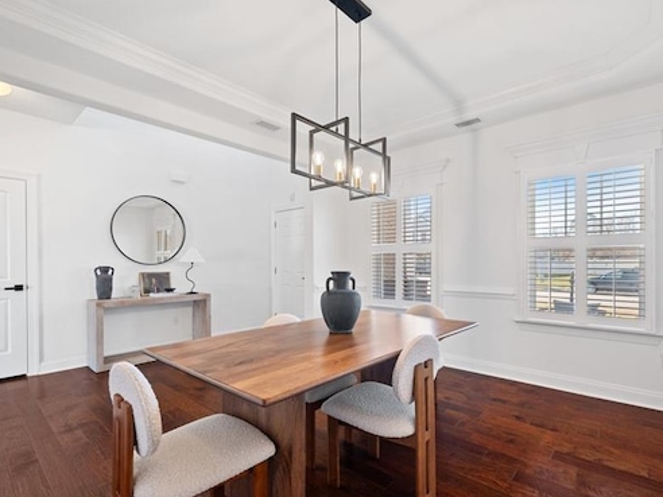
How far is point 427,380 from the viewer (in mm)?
1729

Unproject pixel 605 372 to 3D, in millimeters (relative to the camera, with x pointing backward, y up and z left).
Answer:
(-2982, -1068, -2358)

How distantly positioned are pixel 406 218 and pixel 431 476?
298 centimetres

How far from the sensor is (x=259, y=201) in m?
5.95

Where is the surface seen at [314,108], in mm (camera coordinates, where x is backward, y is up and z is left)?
(-3597, 1379, 161)

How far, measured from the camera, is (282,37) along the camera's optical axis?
2491 millimetres

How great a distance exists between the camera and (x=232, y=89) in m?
3.15

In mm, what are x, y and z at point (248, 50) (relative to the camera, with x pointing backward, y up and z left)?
(-2631, 1414, 589)

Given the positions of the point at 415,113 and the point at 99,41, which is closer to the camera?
the point at 99,41

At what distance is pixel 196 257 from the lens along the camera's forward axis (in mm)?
4749

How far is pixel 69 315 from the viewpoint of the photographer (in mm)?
4063

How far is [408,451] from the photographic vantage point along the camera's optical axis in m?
2.22

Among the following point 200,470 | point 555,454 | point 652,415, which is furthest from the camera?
point 652,415

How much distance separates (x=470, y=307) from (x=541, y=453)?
69.5 inches

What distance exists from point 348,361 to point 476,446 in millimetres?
1312

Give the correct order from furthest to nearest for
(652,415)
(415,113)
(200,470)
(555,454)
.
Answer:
(415,113) → (652,415) → (555,454) → (200,470)

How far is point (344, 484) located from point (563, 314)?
253 centimetres

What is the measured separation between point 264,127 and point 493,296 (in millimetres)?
2917

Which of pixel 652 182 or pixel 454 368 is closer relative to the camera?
pixel 652 182

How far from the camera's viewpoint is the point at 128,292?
4.45 meters

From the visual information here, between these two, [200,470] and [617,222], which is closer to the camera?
[200,470]

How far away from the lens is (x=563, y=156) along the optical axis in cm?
325

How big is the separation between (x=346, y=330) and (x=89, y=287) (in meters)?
3.51
